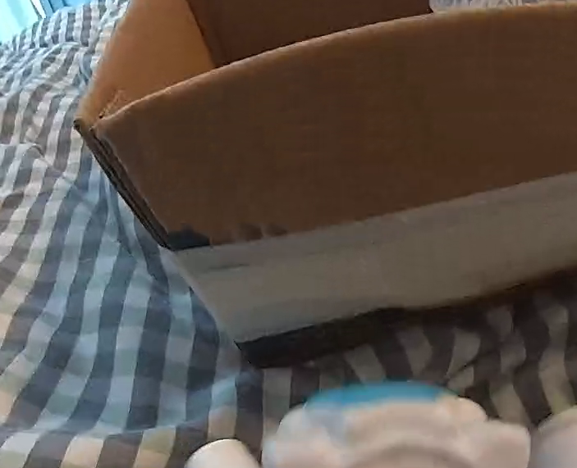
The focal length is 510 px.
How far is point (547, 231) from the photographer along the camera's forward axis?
13.3 centimetres

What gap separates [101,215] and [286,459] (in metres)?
0.189

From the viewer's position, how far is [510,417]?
140mm

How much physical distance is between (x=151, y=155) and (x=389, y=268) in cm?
7.0

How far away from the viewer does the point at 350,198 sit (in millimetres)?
117

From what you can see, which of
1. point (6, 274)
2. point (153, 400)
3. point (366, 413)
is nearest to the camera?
point (366, 413)

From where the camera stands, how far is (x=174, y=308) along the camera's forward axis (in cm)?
18.8

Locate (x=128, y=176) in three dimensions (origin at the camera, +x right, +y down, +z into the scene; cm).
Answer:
(-3.5, -1.4, 10.7)

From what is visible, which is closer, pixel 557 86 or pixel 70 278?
pixel 557 86

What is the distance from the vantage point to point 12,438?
0.122 meters

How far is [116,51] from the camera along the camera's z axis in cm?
13.0

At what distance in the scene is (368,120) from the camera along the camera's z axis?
4.09 inches

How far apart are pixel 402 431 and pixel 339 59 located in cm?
7.0

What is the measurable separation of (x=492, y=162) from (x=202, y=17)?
0.649 ft

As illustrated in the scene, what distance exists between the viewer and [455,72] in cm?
9.8

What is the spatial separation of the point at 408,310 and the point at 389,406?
74 millimetres

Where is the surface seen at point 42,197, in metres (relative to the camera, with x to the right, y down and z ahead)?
(-0.128, -0.026, 0.244)

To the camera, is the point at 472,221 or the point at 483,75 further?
the point at 472,221

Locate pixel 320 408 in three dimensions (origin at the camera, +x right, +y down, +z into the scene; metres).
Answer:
(0.006, 0.031, 0.087)

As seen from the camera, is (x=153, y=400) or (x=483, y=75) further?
(x=153, y=400)

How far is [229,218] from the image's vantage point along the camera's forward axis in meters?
0.117

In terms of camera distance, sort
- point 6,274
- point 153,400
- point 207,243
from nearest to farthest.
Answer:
point 207,243, point 153,400, point 6,274

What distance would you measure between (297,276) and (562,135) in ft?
0.256
